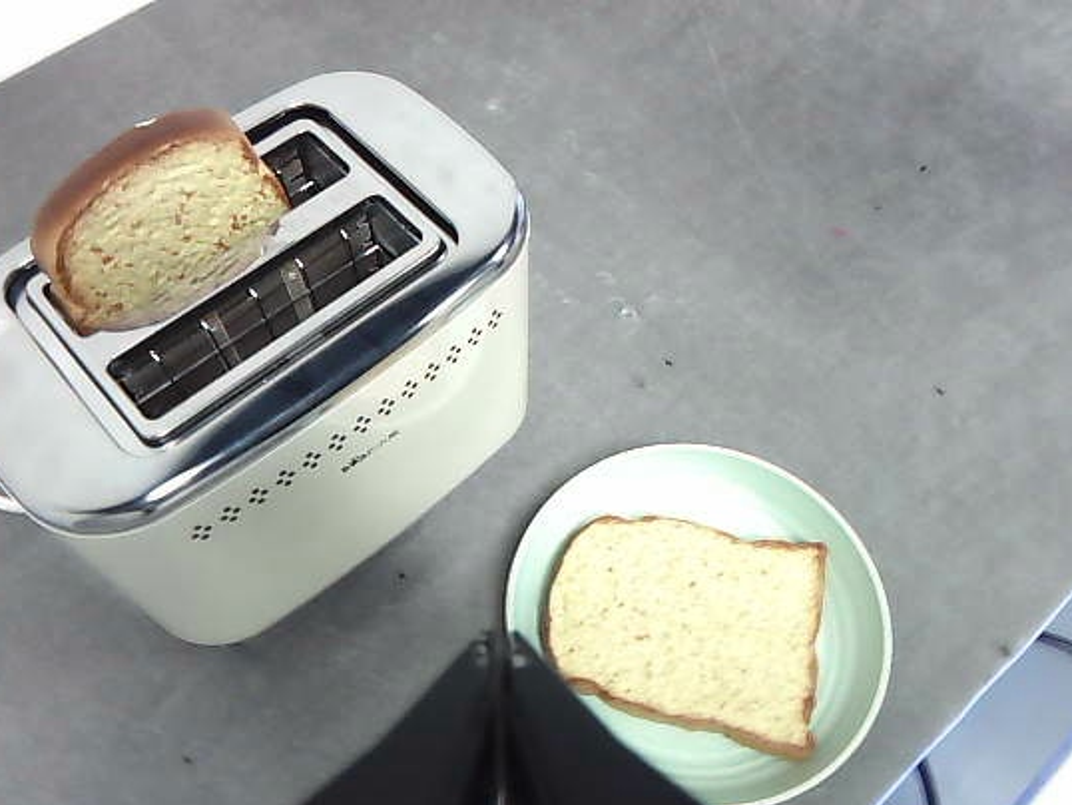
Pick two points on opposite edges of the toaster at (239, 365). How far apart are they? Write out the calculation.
Real size ≈ 24.8 cm
Opposite edges: (28, 517), (509, 173)
Apparent size = √((509 - 28)² + (517 - 173)²) = 591 px
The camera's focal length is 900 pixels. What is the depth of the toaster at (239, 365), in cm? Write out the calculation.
Distance = focal length × real size / apparent size = 900 × 24.8 / 591 = 37.8 cm
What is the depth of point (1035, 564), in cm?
51.2
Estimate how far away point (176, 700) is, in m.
0.49
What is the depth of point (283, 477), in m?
0.38
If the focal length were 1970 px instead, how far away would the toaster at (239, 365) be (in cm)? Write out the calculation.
Distance = focal length × real size / apparent size = 1970 × 24.8 / 591 = 82.7 cm
